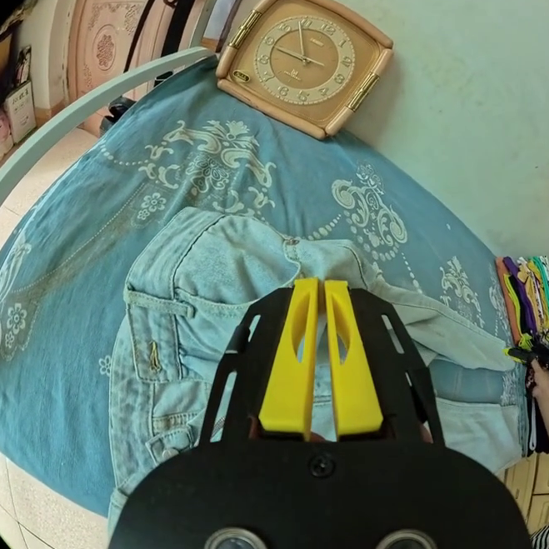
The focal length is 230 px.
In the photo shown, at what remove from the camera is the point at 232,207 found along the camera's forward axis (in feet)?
1.567

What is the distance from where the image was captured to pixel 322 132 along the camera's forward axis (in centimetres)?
68.7

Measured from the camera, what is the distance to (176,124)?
0.510 metres

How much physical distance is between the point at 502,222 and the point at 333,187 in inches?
42.33

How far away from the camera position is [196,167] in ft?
1.556

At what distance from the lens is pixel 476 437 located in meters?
0.418

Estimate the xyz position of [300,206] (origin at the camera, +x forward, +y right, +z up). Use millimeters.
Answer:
(550, 58, 165)

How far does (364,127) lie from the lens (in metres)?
0.792

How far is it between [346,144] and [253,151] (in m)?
0.401

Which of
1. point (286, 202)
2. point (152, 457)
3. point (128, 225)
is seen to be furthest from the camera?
point (286, 202)

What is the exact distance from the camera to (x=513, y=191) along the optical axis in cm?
69.3

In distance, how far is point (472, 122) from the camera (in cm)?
57.9

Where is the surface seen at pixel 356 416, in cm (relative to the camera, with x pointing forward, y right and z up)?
(5.8, 2.3, -4.2)

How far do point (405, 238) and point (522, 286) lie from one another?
0.903 meters

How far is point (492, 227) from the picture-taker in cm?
89.8

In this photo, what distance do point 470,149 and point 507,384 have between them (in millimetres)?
1054

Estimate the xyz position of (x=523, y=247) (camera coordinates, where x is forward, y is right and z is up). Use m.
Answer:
(0.885, 1.503, 0.201)

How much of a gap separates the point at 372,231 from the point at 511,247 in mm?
1179

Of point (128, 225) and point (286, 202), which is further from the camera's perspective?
point (286, 202)

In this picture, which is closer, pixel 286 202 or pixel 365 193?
pixel 286 202

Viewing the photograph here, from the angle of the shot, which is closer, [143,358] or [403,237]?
[143,358]

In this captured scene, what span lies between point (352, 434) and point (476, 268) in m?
1.211

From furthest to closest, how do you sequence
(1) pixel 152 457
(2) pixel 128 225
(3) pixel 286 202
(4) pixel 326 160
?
(4) pixel 326 160, (3) pixel 286 202, (2) pixel 128 225, (1) pixel 152 457
